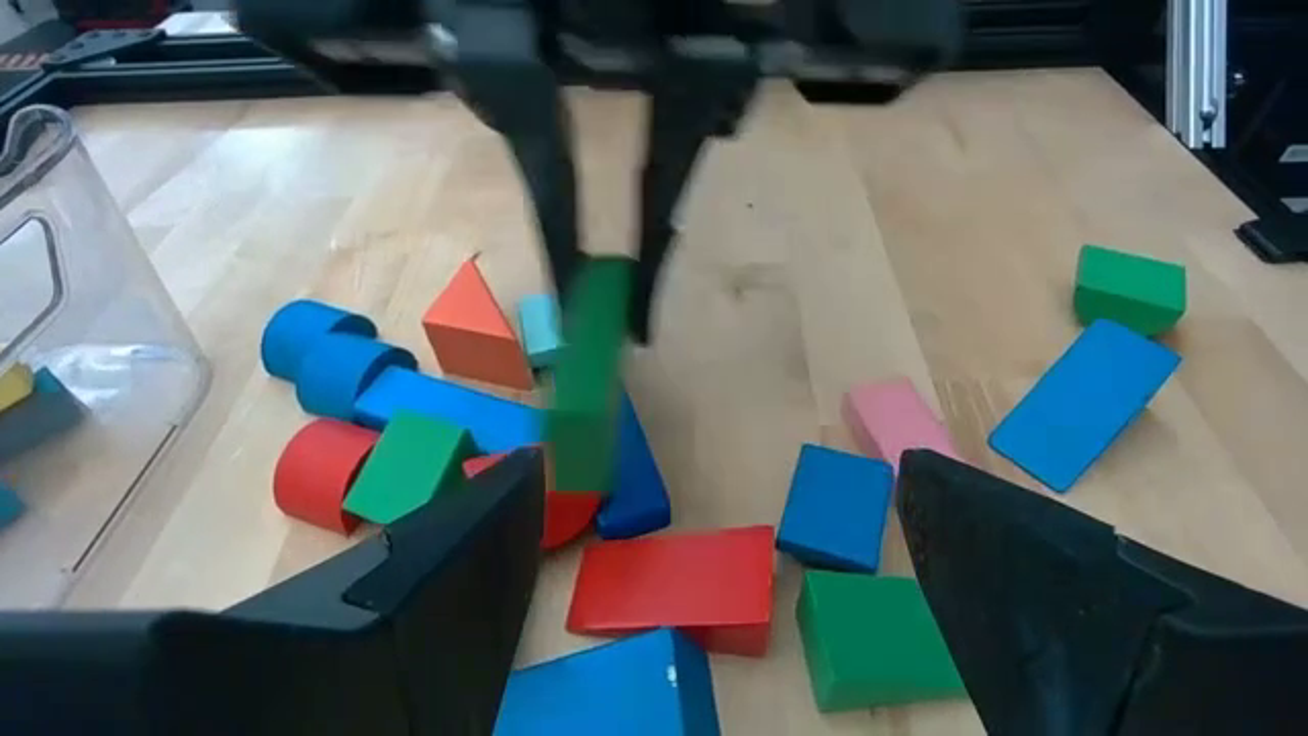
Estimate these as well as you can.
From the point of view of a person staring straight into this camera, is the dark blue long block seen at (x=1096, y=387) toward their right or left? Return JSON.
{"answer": "left"}

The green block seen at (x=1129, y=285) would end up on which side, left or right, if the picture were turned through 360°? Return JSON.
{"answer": "right"}

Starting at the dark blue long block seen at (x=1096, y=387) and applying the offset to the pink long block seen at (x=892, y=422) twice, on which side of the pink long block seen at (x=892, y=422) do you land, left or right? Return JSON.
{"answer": "left"}

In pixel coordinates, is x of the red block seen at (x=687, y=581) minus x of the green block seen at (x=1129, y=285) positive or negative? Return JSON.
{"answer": "negative"}

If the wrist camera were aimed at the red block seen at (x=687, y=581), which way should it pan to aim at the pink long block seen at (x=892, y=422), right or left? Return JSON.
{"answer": "right"}

